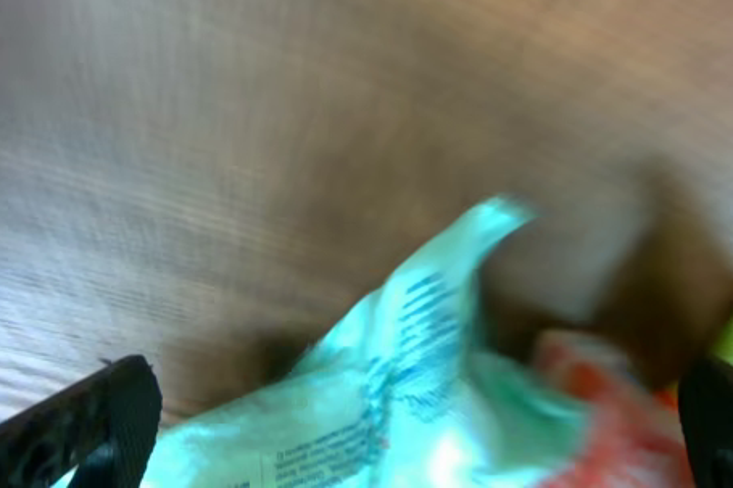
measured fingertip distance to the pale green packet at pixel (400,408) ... 1.8 cm
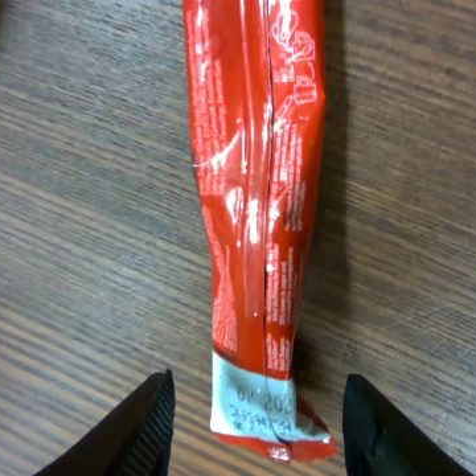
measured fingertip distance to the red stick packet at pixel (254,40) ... 7.5 cm
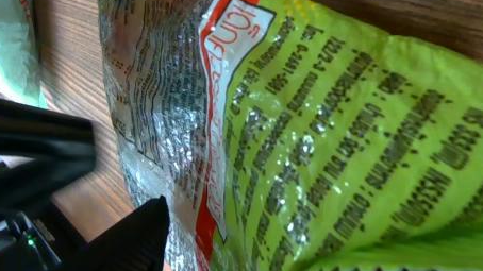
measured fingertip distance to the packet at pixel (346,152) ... 4.1 cm
